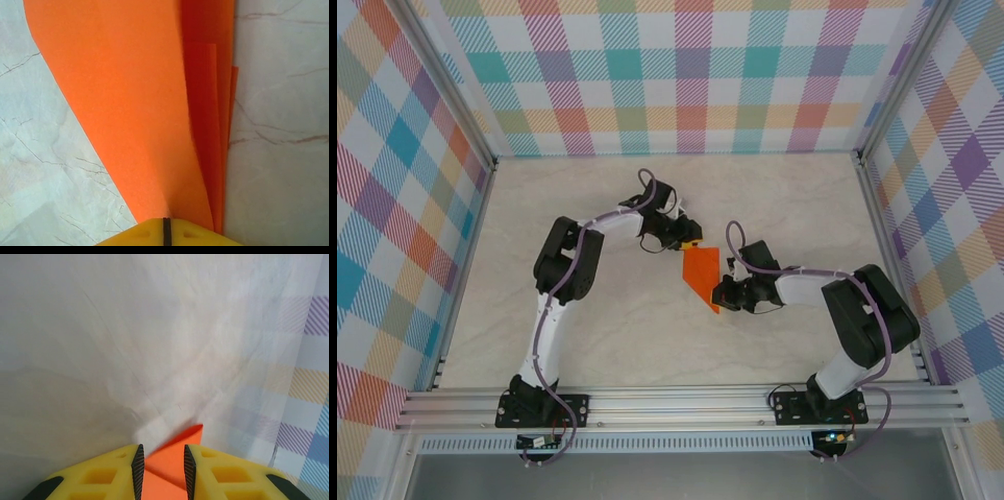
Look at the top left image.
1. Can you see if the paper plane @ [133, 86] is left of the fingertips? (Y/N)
Y
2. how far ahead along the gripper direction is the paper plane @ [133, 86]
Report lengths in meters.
Something like 0.011 m.
